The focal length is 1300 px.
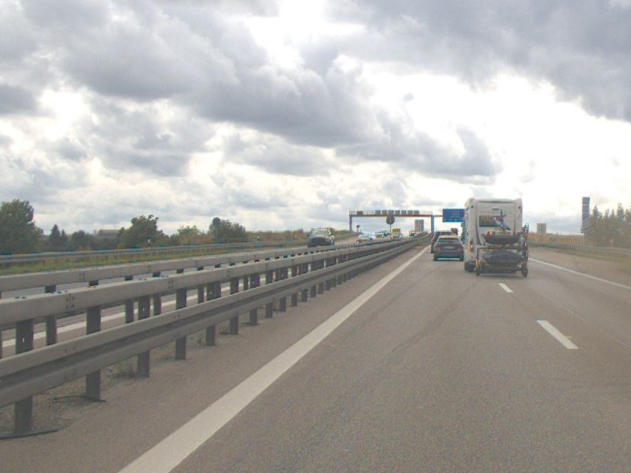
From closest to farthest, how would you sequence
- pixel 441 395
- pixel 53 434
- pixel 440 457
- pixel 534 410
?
pixel 440 457, pixel 53 434, pixel 534 410, pixel 441 395

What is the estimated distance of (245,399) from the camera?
40.4ft

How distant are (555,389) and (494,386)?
613 millimetres

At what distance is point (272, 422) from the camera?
10823 millimetres

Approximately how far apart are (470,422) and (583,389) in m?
2.66

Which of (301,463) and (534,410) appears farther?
(534,410)

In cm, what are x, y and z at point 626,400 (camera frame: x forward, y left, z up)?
(1201, -293, -148)

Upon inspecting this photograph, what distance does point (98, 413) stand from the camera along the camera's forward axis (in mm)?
11379

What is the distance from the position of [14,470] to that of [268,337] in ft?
35.4

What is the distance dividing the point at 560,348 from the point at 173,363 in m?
5.32

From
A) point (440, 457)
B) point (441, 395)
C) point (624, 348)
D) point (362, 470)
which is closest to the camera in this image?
point (362, 470)

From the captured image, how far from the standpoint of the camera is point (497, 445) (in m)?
9.49

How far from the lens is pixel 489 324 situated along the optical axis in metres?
22.0

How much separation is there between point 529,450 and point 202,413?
126 inches

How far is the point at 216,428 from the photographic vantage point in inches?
414

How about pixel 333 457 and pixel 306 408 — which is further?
pixel 306 408

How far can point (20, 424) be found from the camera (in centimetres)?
1068

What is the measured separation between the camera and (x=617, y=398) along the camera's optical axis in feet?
39.6

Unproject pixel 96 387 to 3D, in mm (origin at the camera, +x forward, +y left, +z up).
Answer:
(12209, 1977, -1319)

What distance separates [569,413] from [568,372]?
329 cm

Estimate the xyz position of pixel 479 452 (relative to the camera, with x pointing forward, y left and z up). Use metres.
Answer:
(9.03, -1.15, -1.45)

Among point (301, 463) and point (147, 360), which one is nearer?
point (301, 463)

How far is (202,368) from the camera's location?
1515 cm
